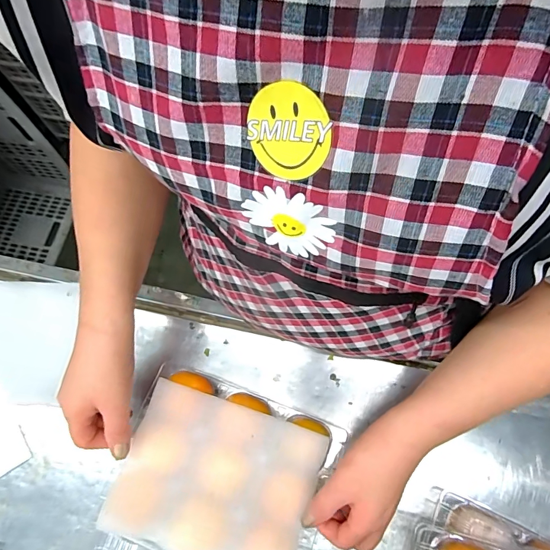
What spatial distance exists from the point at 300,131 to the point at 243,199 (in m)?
0.048

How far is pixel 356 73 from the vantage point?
158 mm

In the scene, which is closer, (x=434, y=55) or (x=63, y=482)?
(x=434, y=55)

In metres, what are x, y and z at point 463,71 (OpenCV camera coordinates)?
(0.066, -0.070, 0.142)

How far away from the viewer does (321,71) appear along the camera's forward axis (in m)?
0.163

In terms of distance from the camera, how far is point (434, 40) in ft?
0.461

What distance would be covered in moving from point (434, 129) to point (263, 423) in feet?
1.048

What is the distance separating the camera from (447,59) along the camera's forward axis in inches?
5.53

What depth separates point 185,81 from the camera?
18.1 cm

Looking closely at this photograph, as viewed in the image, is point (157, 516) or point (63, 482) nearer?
point (157, 516)

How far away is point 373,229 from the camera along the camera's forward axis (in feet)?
0.621

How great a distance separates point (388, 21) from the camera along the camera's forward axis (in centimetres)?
14.5

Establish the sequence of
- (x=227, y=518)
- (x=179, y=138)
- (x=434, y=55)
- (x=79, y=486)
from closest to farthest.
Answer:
(x=434, y=55) → (x=179, y=138) → (x=227, y=518) → (x=79, y=486)

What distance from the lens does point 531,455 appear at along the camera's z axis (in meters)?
0.400

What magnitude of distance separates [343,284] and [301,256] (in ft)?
0.255

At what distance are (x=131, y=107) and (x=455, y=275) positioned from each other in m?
0.179

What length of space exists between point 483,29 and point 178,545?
0.439 meters

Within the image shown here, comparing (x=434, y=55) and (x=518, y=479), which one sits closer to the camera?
(x=434, y=55)

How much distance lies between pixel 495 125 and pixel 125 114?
0.170m

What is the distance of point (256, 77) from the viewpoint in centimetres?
17.0

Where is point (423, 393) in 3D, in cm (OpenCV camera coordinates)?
(12.6, 10.0, 32.0)

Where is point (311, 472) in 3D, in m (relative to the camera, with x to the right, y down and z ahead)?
(0.037, 0.198, 0.378)

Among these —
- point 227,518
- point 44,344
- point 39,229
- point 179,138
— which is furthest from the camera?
point 39,229
